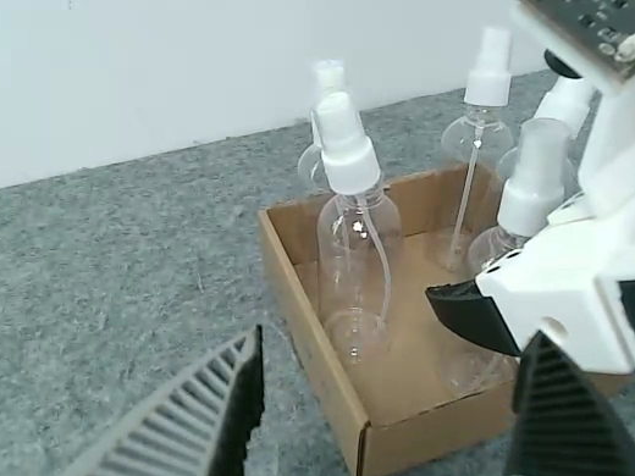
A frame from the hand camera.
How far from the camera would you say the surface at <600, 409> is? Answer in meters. 0.09 m.
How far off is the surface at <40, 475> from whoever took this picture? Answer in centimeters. 24 cm.
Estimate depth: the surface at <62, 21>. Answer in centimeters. 41 cm.
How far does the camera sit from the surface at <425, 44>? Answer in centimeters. 51 cm.
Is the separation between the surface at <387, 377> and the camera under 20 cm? No.
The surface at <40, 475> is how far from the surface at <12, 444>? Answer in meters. 0.02 m.
